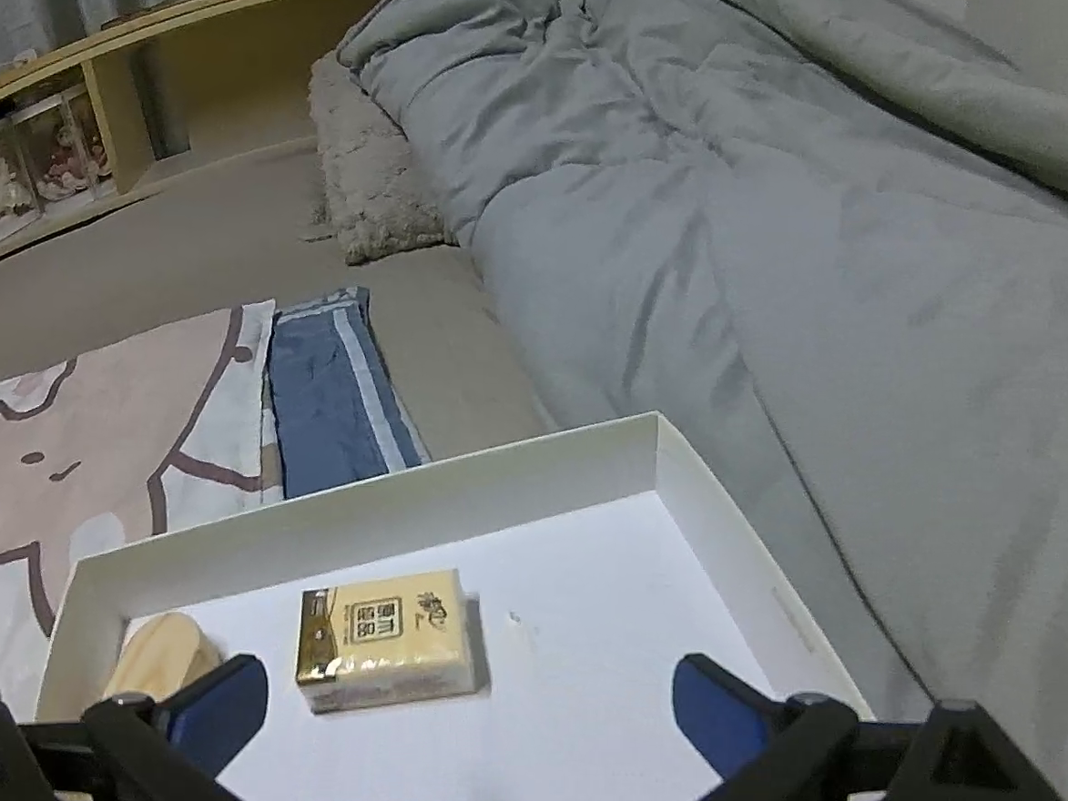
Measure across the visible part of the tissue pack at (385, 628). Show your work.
Physical size ≈ 5.6 cm
Endpoints: (378, 579), (396, 704)
Size in pixels = √((396 - 378)² + (704 - 579)²) = 126 px
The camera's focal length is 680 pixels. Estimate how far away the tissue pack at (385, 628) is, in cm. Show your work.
Depth = focal length × physical size / size in pixels = 680 × 5.6 / 126 = 30.2 cm
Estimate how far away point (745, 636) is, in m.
0.281
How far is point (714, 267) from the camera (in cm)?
33.7
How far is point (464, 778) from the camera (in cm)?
25.4
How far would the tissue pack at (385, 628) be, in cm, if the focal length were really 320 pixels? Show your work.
Depth = focal length × physical size / size in pixels = 320 × 5.6 / 126 = 14.2 cm
